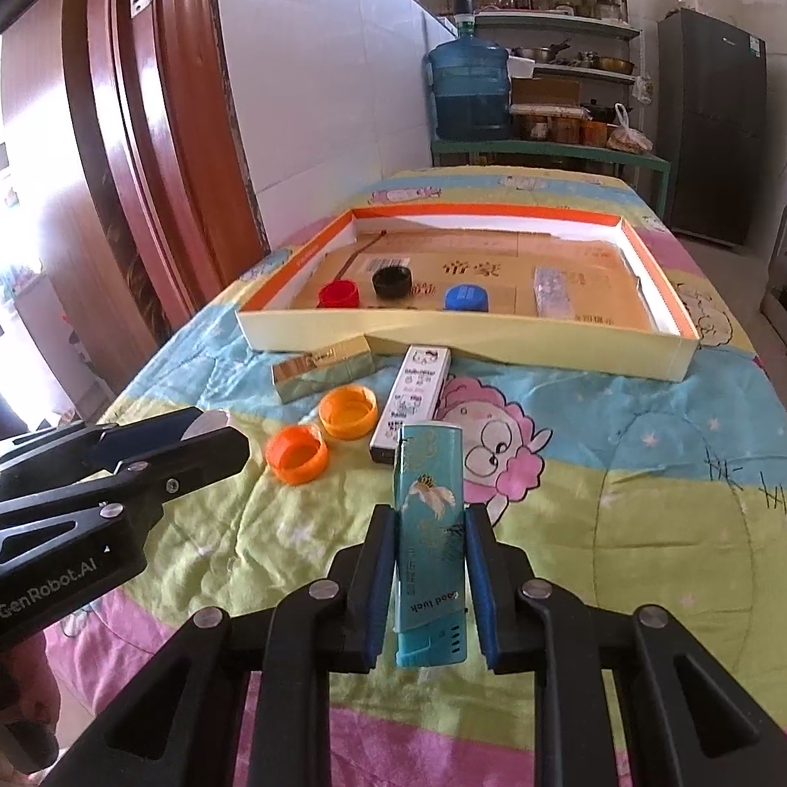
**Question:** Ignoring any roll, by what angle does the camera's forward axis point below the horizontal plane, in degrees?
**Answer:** 42°

